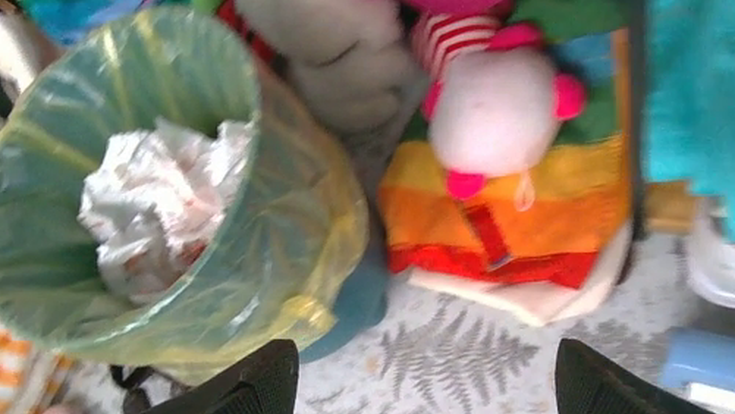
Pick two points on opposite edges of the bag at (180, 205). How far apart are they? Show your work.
Physical size: about 22.1 cm
Endpoints: (39, 342), (292, 97)
Apparent size = sqrt((292 - 39)^2 + (342 - 97)^2) = 352 px
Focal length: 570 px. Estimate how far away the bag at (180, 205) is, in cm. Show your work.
Distance = focal length * physical size / apparent size = 570 * 22.1 / 352 = 35.8 cm
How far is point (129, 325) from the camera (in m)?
0.33
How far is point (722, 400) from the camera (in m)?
0.43
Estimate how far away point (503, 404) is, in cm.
51.8
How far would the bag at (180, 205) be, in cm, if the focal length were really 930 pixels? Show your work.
Distance = focal length * physical size / apparent size = 930 * 22.1 / 352 = 58.4 cm
